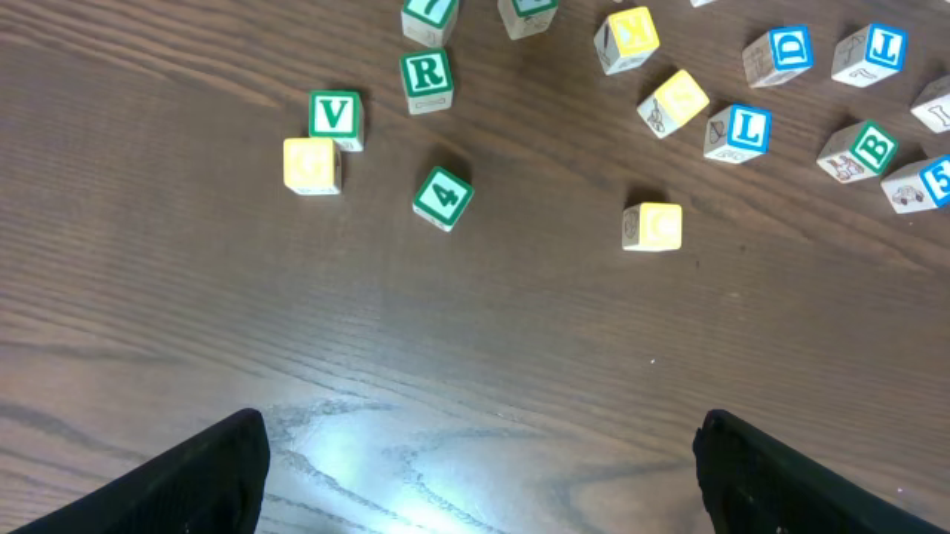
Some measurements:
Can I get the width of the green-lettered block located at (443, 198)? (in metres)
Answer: 0.029
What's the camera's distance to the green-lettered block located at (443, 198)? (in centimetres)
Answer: 30.8
